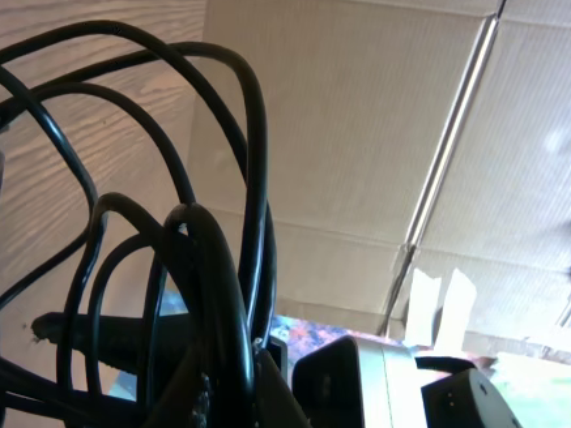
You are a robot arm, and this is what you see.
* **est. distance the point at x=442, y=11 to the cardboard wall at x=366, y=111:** 0.170 m.
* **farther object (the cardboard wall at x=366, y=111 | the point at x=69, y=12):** The cardboard wall at x=366, y=111.
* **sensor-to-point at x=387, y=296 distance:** 0.867 m.
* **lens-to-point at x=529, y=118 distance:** 0.694 m.
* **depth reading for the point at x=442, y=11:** 0.629 m.
